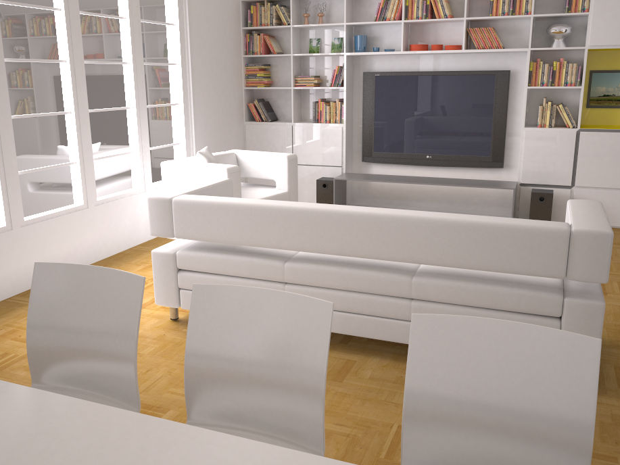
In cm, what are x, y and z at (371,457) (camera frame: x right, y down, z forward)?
(26, 95, 254)

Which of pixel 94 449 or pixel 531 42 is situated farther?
pixel 531 42

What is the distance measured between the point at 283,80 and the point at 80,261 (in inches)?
145

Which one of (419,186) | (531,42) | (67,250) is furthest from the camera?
(419,186)

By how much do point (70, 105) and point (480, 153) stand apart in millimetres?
4361

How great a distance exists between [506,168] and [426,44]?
5.53 ft

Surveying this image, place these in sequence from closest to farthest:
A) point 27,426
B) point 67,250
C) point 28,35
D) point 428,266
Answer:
point 27,426
point 428,266
point 28,35
point 67,250

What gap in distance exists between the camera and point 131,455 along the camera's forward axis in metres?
1.38

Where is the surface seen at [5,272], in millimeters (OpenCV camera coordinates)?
(-2227, 294, 4357)

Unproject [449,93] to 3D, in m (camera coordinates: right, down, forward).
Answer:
(1.59, -1.57, 6.79)

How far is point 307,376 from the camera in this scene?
1761 mm

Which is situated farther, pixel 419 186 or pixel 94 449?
pixel 419 186

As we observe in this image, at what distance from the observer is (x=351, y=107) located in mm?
7257

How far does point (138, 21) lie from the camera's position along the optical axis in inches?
217

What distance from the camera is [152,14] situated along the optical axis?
5.76 metres

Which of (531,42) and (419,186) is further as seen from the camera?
(419,186)

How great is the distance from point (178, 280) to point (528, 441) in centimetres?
265

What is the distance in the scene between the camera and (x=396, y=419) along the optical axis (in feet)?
9.27

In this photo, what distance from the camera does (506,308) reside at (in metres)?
3.08

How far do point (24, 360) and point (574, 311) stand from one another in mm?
2990

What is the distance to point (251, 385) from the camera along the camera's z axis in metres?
1.85

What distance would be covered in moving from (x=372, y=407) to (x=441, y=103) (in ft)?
15.5

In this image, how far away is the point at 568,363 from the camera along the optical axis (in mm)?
1525
